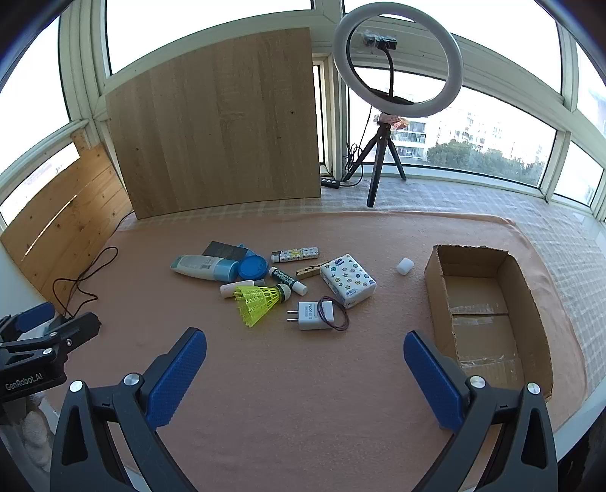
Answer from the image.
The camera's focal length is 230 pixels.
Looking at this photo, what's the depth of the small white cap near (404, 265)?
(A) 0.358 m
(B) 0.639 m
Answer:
(A) 0.358 m
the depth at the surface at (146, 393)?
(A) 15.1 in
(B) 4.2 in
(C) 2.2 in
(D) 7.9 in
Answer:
(C) 2.2 in
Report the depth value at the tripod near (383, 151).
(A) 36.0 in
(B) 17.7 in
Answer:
(B) 17.7 in
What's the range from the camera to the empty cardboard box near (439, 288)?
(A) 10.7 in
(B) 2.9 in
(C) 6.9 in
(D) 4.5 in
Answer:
(A) 10.7 in
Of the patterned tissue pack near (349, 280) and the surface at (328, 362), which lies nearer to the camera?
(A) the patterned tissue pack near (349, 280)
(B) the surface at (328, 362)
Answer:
(B) the surface at (328, 362)
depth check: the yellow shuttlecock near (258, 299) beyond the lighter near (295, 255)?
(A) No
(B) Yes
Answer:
(A) No
